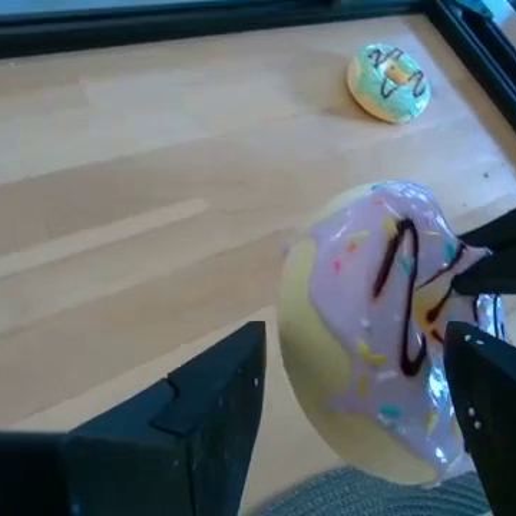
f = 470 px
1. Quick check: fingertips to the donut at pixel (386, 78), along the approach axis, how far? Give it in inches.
14.4 inches.
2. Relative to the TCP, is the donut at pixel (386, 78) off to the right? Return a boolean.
True
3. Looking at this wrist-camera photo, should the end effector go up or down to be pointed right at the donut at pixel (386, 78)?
Up.
